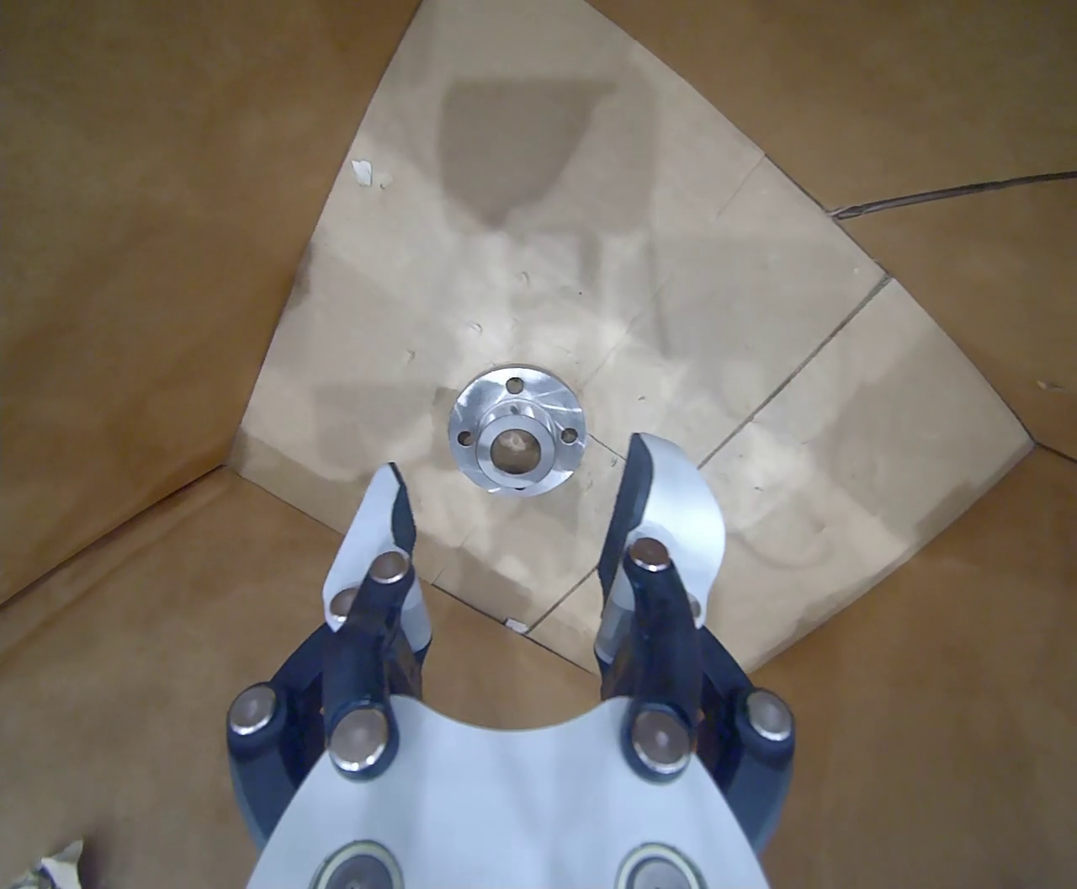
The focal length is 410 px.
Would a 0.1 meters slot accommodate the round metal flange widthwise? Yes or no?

Yes

